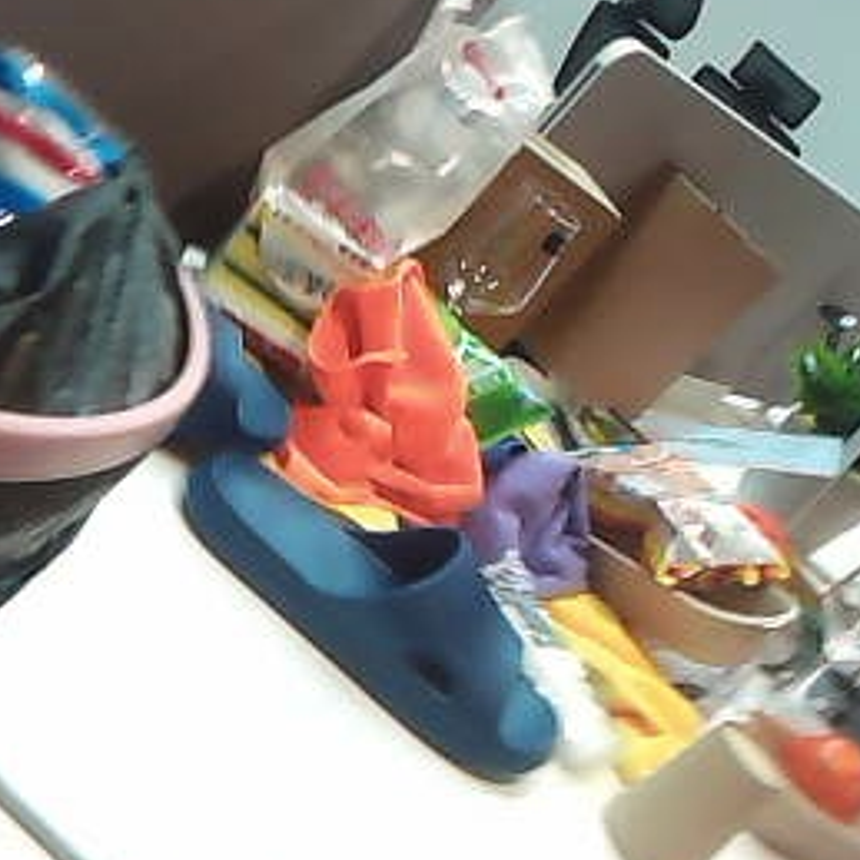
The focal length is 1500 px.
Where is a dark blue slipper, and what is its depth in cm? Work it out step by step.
Pixel: (396, 605)
Edges: (238, 455), (554, 739)
Apparent size = sqrt((554 - 238)^2 + (739 - 455)^2) = 425 px
Actual size: about 26.1 cm
Distance from the camera = focal length * actual size / apparent size = 1500 * 26.1 / 425 = 92.1 cm
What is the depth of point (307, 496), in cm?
94.6
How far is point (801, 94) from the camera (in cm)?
495.9
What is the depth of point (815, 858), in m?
1.126
